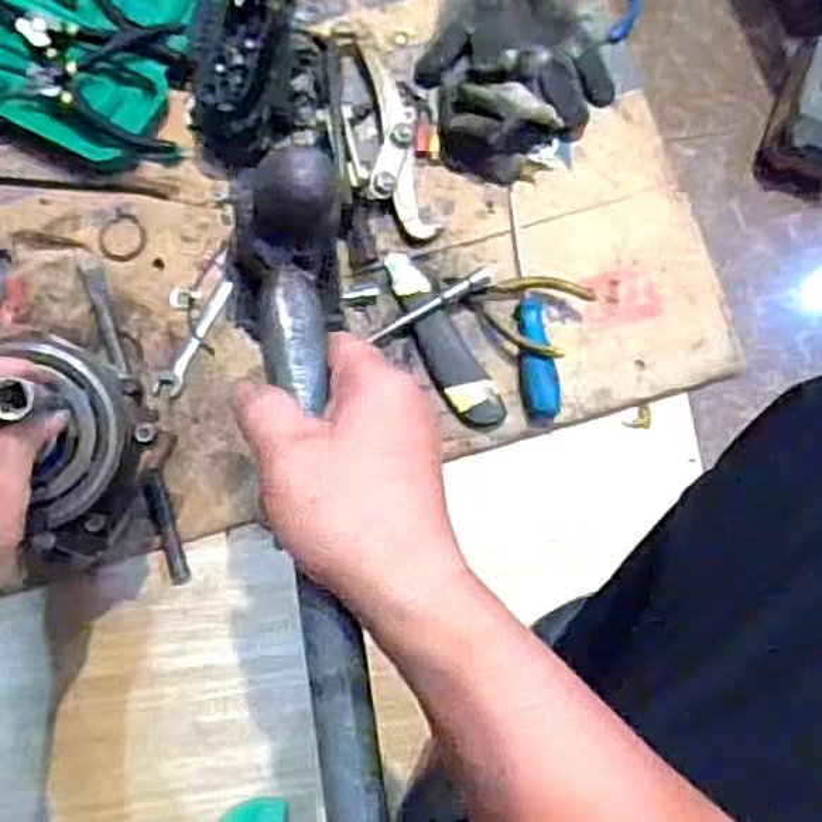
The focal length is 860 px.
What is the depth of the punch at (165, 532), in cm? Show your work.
Opposite edges: (149, 471), (181, 584)
Physical size across the view: about 9.2 cm
Apparent size = sqrt((181 - 149)^2 + (584 - 471)^2) = 117 px
Depth = focal length * physical size / apparent size = 860 * 9.2 / 117 = 67.6 cm
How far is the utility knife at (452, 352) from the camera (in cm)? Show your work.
Opposite edges: (384, 256), (494, 429)
Physical size across the view: about 16.6 cm
Apparent size = sqrt((494 - 384)^2 + (429 - 256)^2) = 205 px
Depth = focal length * physical size / apparent size = 860 * 16.6 / 205 = 69.6 cm
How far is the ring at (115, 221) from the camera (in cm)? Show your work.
Opposite edges: (120, 208), (120, 262)
Physical size across the view: about 4.5 cm
Apparent size = 262 - 208 = 54 px
Depth = focal length * physical size / apparent size = 860 * 4.5 / 54 = 71.7 cm
